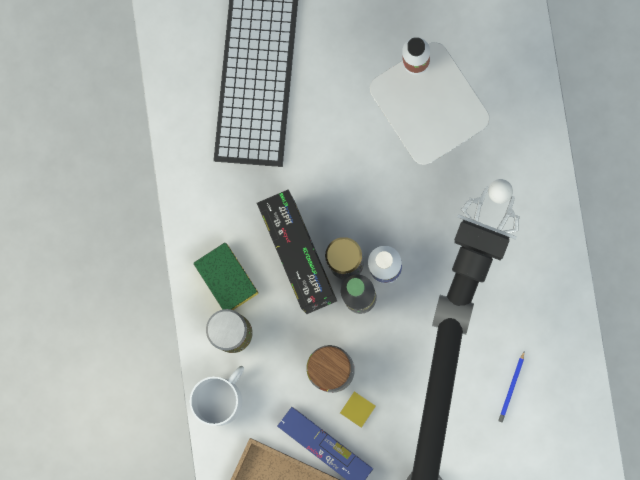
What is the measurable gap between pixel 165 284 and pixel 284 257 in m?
1.10

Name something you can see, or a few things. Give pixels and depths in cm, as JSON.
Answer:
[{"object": "tile", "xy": [357, 409], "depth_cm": 305.4}, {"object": "bottle", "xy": [385, 264], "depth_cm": 295.1}]

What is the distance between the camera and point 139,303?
13.127 ft

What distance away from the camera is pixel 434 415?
9.083ft

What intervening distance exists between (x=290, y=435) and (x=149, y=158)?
1.21m

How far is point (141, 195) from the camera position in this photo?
4.03m

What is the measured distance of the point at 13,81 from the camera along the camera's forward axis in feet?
13.40

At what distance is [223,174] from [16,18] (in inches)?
47.41

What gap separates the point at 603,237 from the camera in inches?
155.57

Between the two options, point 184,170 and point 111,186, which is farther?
point 111,186

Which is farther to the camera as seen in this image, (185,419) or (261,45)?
(185,419)

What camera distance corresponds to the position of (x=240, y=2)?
3146 mm

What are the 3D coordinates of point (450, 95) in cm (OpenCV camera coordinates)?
(22.8, -25.2, 290.7)

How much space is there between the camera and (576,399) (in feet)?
9.97

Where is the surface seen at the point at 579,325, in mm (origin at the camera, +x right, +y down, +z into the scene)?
(476, 157, 3054)

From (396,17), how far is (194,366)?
2.485 feet

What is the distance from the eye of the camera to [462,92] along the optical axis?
2907mm
